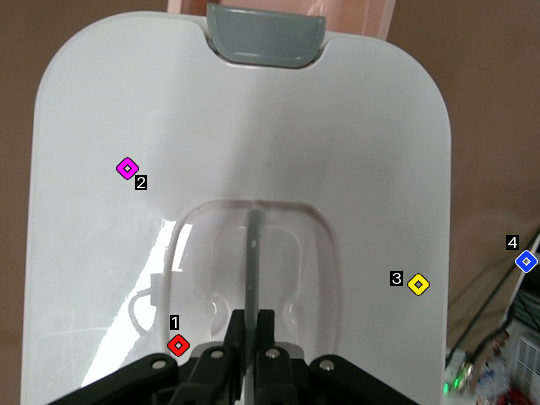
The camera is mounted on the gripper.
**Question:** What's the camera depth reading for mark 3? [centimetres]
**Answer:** about 20.0 centimeters

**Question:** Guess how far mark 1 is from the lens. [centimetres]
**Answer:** about 18.8 centimeters

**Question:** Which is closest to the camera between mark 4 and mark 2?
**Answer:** mark 2

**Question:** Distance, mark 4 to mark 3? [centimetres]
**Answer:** about 55.5 centimeters

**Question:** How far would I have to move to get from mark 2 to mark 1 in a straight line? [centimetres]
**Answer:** about 10.4 centimeters

